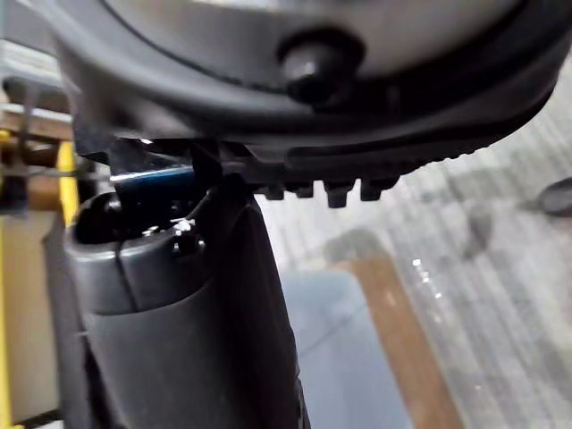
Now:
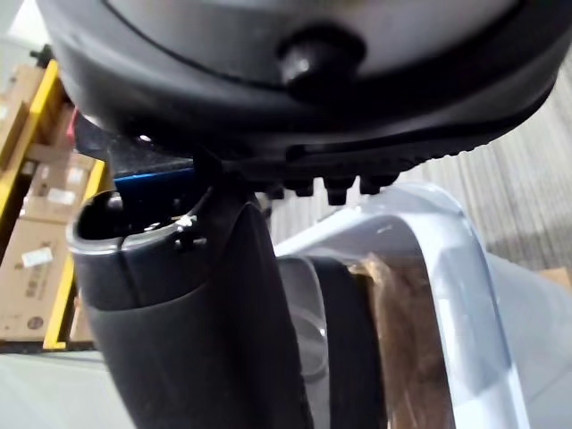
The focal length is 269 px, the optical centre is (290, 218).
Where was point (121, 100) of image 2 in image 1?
on the gripper
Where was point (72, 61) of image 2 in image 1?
on the gripper
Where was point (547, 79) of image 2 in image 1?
on the gripper
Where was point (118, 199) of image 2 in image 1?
on the gripper
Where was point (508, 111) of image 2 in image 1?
on the gripper
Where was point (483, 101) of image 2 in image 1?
on the gripper
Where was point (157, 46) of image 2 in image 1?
on the gripper
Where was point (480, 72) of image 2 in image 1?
on the gripper
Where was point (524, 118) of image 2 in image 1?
on the gripper
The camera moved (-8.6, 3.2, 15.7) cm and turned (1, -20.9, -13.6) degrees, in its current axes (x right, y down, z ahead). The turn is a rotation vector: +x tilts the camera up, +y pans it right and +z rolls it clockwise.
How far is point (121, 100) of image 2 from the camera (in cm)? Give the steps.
Same point in image 1: it moves with the camera, so can't triangulate
Estimated depth ~ 5.5 cm
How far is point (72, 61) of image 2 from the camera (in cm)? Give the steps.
Same point in image 1: it moves with the camera, so can't triangulate
Estimated depth ~ 5.1 cm
